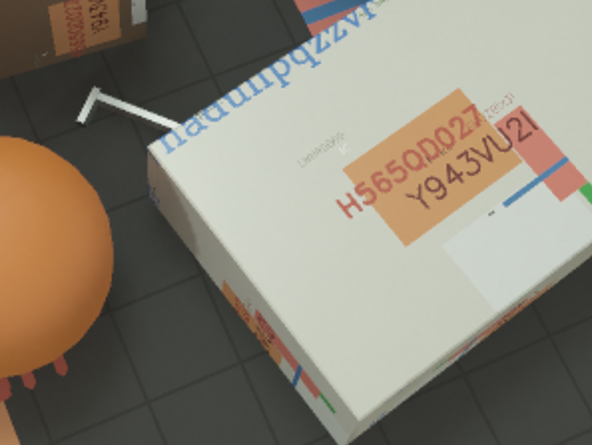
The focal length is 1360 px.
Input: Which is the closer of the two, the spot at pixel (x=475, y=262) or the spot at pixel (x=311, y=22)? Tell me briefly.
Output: Closer: the spot at pixel (x=475, y=262)
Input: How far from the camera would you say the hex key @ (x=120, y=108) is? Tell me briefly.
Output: Roughly 50.3 centimetres from the viewpoint.
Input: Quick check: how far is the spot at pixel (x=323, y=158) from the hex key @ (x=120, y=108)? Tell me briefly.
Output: Straight line: 9.0 centimetres.
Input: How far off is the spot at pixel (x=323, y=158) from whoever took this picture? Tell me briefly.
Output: About 45.6 centimetres from the camera.
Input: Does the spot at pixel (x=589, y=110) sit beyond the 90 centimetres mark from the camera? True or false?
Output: False
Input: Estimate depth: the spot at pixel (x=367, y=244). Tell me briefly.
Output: Looks like 44.7 centimetres.
